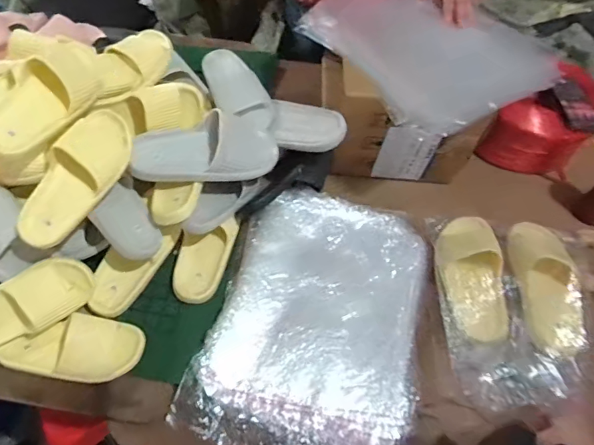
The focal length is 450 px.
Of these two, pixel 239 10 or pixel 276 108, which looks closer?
pixel 276 108

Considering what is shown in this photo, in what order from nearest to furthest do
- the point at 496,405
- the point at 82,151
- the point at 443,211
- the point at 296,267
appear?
the point at 82,151, the point at 496,405, the point at 296,267, the point at 443,211

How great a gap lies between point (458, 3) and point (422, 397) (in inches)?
29.11

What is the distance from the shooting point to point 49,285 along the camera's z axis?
0.707 meters

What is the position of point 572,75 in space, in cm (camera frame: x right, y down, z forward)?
(58.2, -31.5, 103.1)

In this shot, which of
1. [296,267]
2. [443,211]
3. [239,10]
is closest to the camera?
[296,267]

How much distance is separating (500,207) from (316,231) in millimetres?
369

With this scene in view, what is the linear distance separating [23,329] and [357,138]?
0.706m

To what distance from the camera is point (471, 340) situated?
2.530 ft

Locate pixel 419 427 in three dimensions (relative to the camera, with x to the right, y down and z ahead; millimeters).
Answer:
(188, 319, 745)

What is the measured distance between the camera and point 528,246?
842 mm

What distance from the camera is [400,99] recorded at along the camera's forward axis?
847 mm

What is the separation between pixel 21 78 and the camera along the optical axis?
0.690m

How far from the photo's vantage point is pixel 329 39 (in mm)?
879

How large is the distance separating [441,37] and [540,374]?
639 mm

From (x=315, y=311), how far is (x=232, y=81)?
0.496 m

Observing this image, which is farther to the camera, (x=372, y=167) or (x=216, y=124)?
(x=372, y=167)

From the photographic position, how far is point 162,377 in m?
0.735

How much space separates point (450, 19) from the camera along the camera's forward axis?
92.9 centimetres

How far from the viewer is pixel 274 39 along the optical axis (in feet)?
3.936

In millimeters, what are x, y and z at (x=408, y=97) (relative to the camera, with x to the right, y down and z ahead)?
(199, -229, 846)

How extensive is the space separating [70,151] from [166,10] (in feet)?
2.681

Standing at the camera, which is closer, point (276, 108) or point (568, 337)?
point (568, 337)
